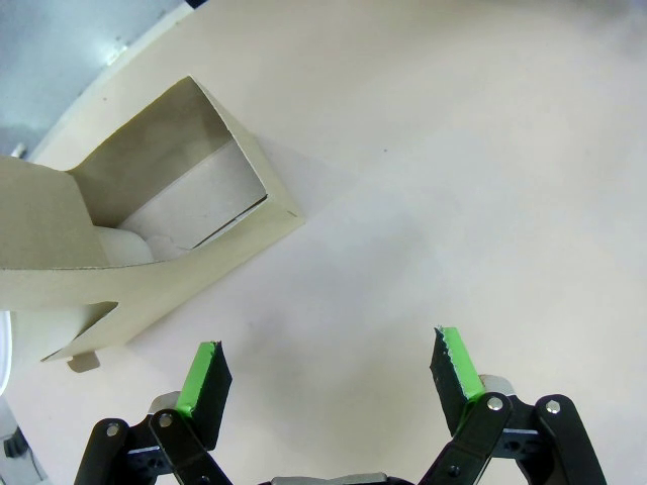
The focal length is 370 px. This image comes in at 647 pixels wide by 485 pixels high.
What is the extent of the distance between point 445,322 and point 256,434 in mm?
154

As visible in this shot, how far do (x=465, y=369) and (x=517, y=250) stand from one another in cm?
14.8

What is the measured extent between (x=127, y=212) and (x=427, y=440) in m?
0.275

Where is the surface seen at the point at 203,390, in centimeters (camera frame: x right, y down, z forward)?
(-3.9, 4.7, 10.9)

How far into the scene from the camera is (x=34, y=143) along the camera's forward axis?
140.7 cm

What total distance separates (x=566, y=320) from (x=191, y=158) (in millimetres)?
291

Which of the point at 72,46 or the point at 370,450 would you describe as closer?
the point at 370,450

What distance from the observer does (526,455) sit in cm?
8.4

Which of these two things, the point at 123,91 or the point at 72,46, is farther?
the point at 72,46

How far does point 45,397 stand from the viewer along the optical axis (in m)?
0.267

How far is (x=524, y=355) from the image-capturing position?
0.218 m

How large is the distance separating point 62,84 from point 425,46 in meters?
1.928

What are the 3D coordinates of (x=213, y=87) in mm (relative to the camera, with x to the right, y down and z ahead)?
(-87, -128, 264)

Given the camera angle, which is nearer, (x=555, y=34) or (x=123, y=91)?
(x=555, y=34)

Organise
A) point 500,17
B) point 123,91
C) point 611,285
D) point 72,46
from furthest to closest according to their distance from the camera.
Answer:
point 72,46 → point 123,91 → point 500,17 → point 611,285

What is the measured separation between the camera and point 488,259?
227 mm

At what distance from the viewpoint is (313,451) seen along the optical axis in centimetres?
23.2

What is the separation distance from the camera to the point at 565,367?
212 mm

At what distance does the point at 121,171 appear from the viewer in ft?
0.672

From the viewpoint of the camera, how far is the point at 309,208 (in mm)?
245

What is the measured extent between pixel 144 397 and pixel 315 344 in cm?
14.9

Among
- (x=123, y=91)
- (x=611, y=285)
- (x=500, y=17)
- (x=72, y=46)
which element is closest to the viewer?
(x=611, y=285)

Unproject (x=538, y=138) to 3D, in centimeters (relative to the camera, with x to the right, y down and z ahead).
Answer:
(15.7, -7.9, 22.7)
